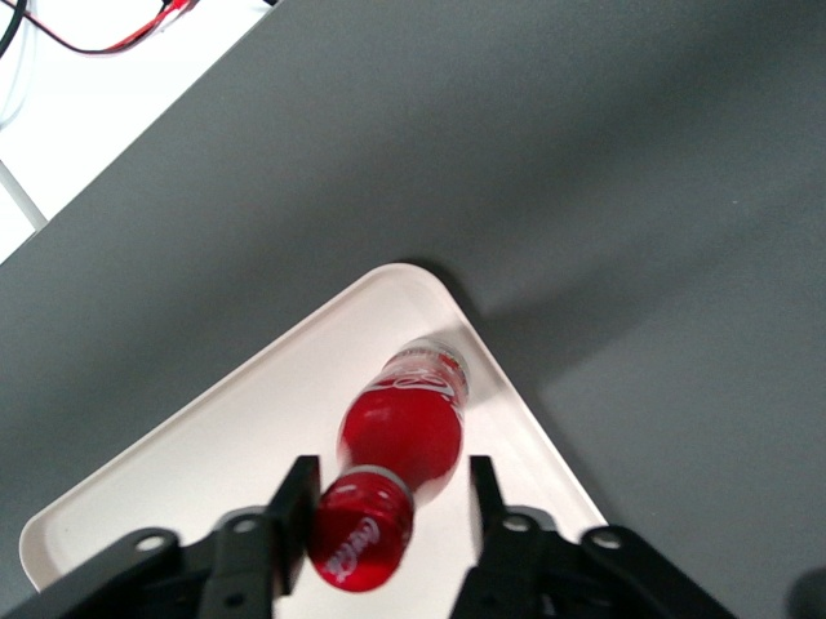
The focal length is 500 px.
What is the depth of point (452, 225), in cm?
29.5
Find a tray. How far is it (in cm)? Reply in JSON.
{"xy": [220, 457], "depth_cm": 33.1}
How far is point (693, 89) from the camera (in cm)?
26.9
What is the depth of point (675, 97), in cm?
27.1
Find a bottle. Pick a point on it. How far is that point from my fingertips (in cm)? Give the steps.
Where the fingertips would meet: at (387, 481), depth ≈ 15.5 cm
Bottle: at (400, 435), depth ≈ 16.4 cm
Ahead = object depth − fingertip depth = 16.4 − 15.5 = 0.9 cm
Right of the fingertips ≈ 0.4 cm
Down from the fingertips ≈ -1.2 cm
Distance = √(ahead² + right² + down²) = √(0.9² + 0.4² + (-1.2)²) = 1.6 cm
